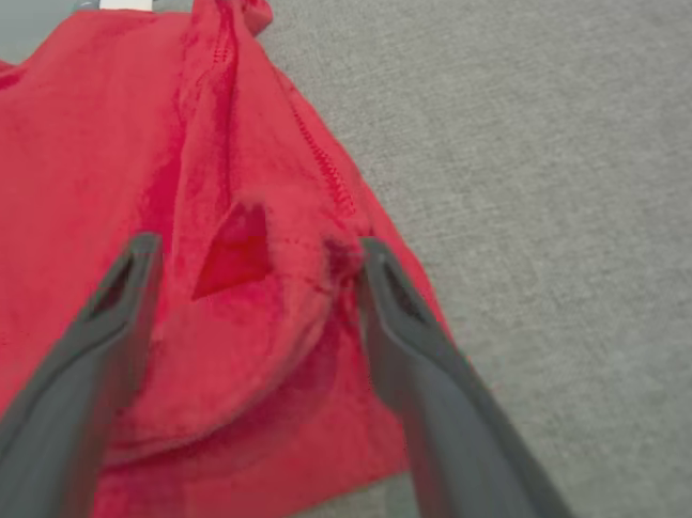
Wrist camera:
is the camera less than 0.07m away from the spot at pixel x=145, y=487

No

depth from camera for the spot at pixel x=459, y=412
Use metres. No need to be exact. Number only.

0.07

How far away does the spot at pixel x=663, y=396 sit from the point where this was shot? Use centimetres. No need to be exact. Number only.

13

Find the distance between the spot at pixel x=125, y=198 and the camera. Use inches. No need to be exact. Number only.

7

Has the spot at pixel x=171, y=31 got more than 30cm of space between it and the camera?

No

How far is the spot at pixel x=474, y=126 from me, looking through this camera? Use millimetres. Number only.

172

